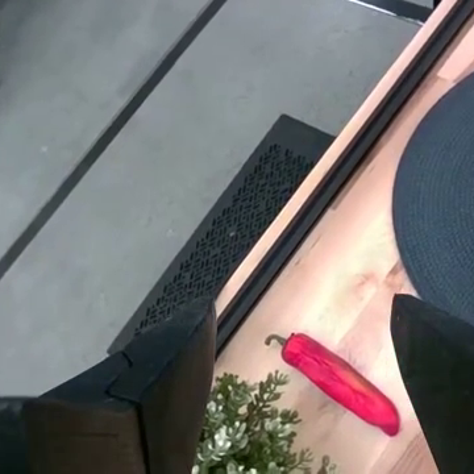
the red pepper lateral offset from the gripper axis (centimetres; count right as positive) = 6
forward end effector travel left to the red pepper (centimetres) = 22
